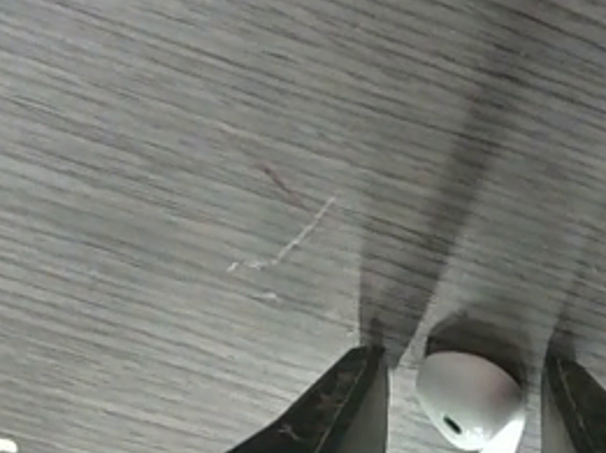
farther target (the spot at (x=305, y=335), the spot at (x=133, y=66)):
the spot at (x=305, y=335)
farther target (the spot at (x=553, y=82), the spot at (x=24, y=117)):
the spot at (x=24, y=117)
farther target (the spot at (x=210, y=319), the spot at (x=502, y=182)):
the spot at (x=210, y=319)
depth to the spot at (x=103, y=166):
139 millimetres
